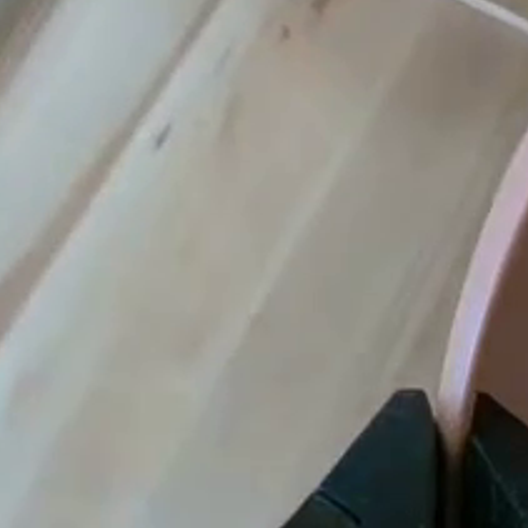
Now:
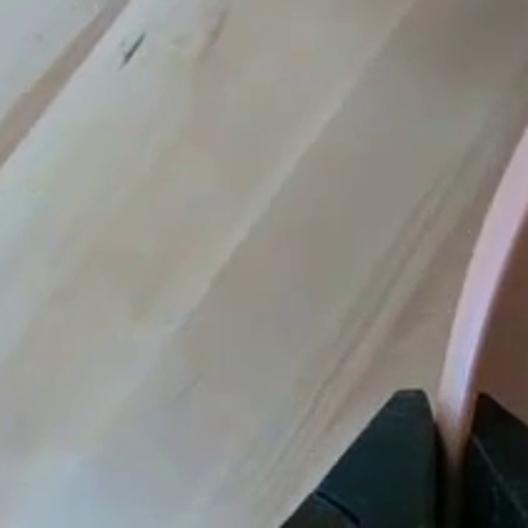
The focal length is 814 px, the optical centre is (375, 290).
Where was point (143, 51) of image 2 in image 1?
[172, 136]
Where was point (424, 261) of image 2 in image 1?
[434, 288]
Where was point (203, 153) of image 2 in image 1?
[230, 217]
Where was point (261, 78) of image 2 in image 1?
[274, 148]
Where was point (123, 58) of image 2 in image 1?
[156, 144]
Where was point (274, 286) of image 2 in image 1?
[302, 325]
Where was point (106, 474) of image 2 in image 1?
[168, 509]
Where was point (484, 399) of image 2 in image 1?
on the gripper
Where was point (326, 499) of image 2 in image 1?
on the gripper
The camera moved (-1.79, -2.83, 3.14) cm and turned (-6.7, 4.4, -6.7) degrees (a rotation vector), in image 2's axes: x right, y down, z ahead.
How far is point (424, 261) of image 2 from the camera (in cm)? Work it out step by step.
Match in image 1: (434, 288)
Lens distortion: small
Corrected for the turn = (434, 288) rotated by (6.7, -4.4, 6.7) degrees = (377, 196)
Shift in y = 196 − 261 = -65 px
Pixels from centre = 196 − 290 = -94 px
Depth = (focal length × move down − pixels from centre × move ahead) ÷ shift = (814 × (-2.83) − (-94) × 3.14) ÷ (-65) = (-2303.62 − (-295.16)) ÷ (-65) = -2008.46 ÷ (-65) = 30.9 cm
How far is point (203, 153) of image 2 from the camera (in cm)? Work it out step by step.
Match in image 1: (230, 217)
Lens distortion: small
Corrected for the turn = (230, 217) rotated by (6.7, -4.4, 6.7) degrees = (177, 97)
Shift in y = 97 − 153 = -56 px
Pixels from centre = 97 − 290 = -193 px
Depth = (focal length × move down − pixels from centre × move ahead) ÷ shift = (814 × (-2.83) − (-193) × 3.14) ÷ (-56) = (-2303.62 − (-606.02)) ÷ (-56) = -1697.6 ÷ (-56) = 30.3 cm
